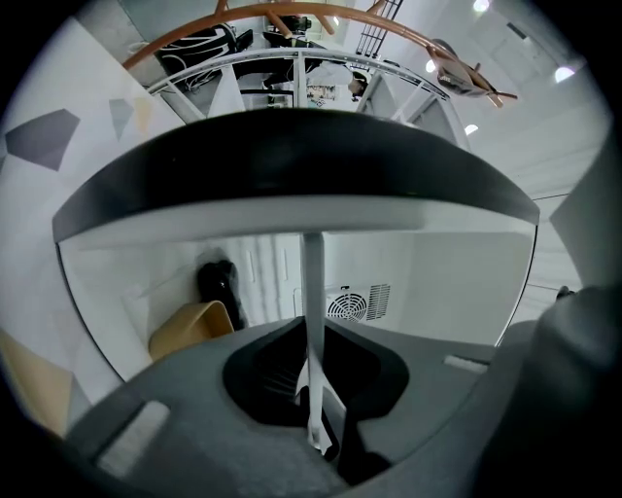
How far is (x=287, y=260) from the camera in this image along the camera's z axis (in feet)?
0.83

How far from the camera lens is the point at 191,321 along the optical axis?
117 millimetres

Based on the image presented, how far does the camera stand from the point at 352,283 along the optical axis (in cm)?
27.1

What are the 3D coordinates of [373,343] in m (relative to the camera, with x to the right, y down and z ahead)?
(0.033, 0.050, 0.064)

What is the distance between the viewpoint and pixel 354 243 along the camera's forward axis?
0.25m

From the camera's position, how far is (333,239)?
0.816ft

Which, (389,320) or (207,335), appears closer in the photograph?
(207,335)

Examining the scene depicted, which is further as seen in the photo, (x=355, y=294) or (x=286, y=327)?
(x=355, y=294)

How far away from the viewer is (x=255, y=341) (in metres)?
0.07

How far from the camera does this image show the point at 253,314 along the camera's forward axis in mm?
259

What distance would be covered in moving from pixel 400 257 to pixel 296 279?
21.1 centimetres

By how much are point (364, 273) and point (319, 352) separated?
0.691 ft

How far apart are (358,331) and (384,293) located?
0.813 ft

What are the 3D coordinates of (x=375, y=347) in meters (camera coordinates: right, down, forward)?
(0.032, 0.050, 0.060)

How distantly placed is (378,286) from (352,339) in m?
0.24

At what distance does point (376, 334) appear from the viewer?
7.2 cm

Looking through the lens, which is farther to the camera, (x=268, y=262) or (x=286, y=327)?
(x=268, y=262)
